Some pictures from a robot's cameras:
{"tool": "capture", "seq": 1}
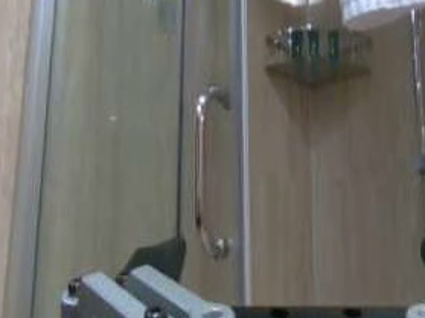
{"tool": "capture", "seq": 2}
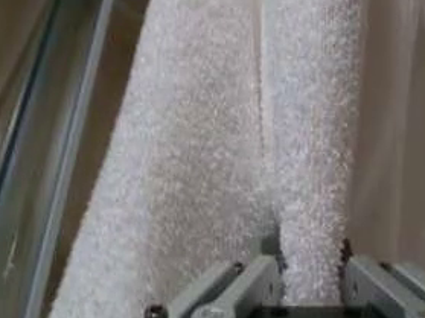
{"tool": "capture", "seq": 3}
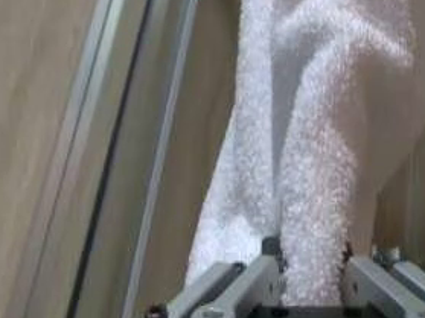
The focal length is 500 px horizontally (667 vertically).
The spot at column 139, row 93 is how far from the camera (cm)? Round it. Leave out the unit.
55
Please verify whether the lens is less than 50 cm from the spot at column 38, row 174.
No.
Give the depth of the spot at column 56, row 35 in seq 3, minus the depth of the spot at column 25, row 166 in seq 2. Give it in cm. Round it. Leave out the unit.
51
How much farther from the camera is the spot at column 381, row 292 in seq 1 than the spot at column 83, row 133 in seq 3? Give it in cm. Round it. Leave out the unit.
36
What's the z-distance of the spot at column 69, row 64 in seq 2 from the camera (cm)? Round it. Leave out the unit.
48
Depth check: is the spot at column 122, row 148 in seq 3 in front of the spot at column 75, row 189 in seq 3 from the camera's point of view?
Yes.
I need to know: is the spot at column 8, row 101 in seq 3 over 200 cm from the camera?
No.
